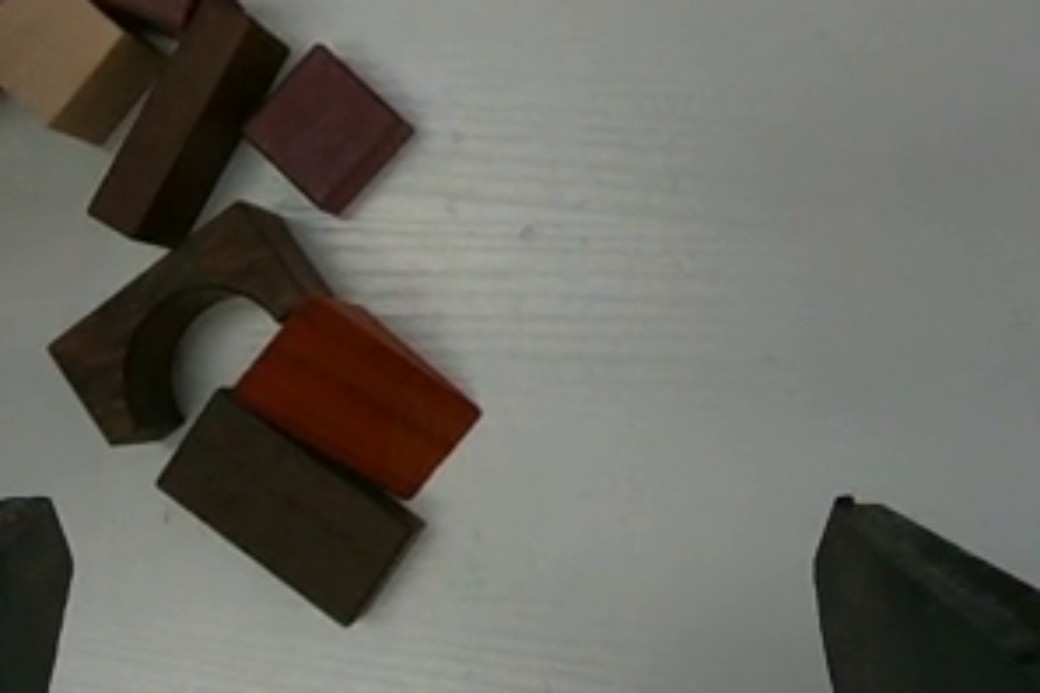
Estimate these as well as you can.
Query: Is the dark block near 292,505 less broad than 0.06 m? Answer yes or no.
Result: yes
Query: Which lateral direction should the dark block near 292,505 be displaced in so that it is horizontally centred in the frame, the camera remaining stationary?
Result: right
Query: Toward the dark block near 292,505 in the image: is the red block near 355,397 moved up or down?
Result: down
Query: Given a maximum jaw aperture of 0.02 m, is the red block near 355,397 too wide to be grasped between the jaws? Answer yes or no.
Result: yes
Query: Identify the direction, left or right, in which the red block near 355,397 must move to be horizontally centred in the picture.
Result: right
